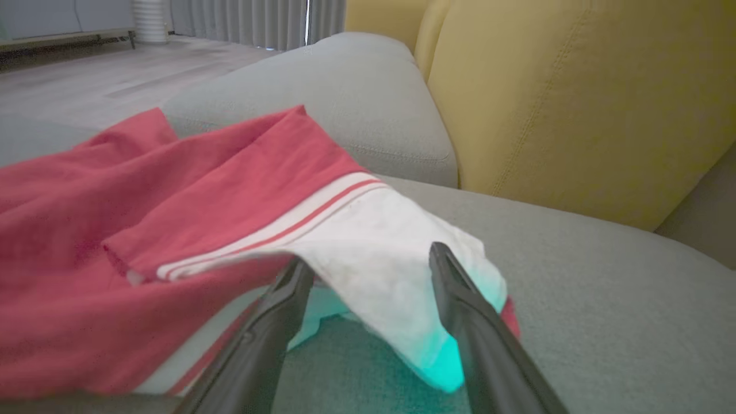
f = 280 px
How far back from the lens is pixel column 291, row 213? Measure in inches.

5.7 in

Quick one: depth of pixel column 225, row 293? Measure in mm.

116 mm

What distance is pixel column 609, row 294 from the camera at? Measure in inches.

7.8 in

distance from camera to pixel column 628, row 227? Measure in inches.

13.2 in

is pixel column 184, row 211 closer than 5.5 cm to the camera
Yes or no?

no

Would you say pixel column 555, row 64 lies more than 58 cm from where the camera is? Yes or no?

no

